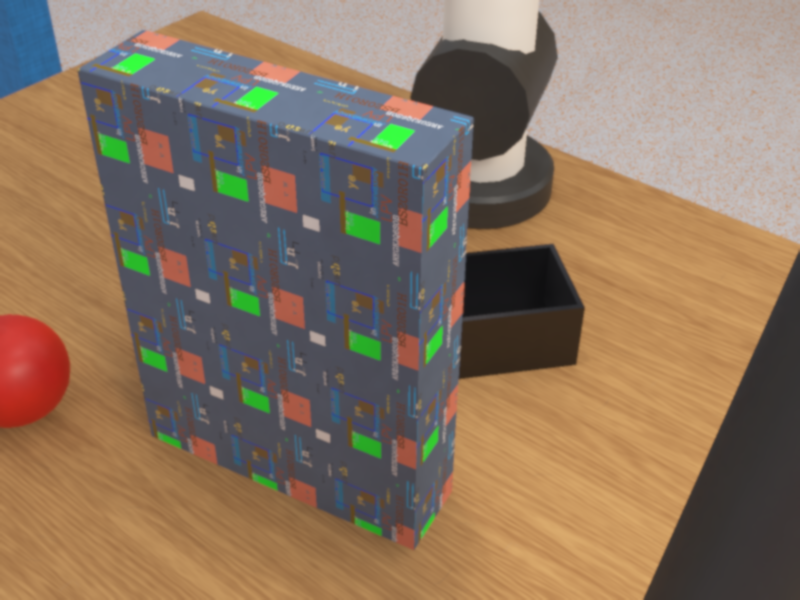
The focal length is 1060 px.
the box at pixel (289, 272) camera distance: 59.3 centimetres
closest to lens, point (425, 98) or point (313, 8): Point (425, 98)
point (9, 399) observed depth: 72.8 centimetres
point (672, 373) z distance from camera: 82.1 centimetres
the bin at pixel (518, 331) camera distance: 79.4 centimetres
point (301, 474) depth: 70.2 centimetres
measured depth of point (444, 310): 59.7 centimetres
